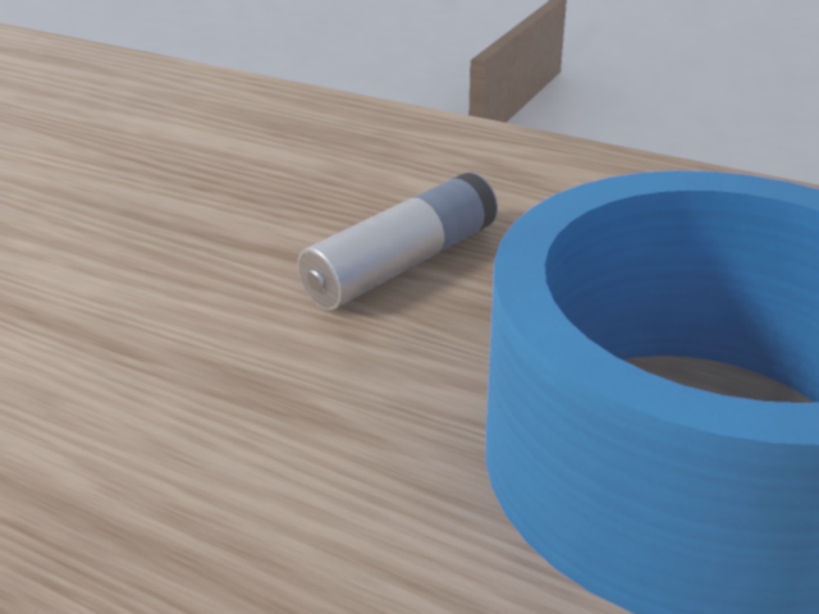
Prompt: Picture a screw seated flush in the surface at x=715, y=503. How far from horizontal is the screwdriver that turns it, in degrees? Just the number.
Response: 0

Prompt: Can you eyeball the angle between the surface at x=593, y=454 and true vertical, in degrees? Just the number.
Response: 0

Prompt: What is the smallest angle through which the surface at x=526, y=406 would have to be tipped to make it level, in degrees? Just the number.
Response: 90

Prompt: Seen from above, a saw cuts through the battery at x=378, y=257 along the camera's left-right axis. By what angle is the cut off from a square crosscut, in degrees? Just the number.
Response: 45

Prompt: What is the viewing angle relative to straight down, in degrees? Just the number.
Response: 56

